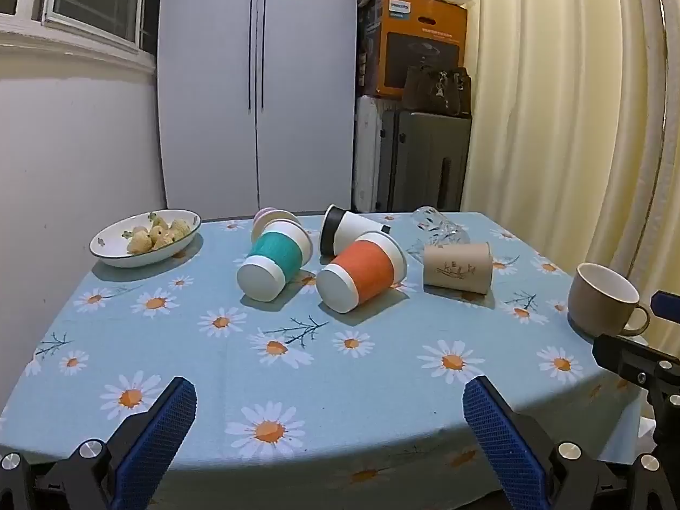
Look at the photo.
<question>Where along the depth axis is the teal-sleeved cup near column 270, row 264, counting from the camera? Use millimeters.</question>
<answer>Its depth is about 368 millimeters.</answer>
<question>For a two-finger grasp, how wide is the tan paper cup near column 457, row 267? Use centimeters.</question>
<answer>Best guess: 5.9 centimeters.</answer>
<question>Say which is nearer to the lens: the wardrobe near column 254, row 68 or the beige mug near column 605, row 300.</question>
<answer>It's the beige mug.</answer>
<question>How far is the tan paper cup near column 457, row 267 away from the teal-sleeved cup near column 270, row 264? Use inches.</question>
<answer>Estimated: 8.8 inches.</answer>
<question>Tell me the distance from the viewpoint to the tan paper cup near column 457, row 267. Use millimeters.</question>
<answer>That's 392 millimeters.</answer>
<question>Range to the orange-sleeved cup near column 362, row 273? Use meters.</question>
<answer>About 0.359 meters.</answer>
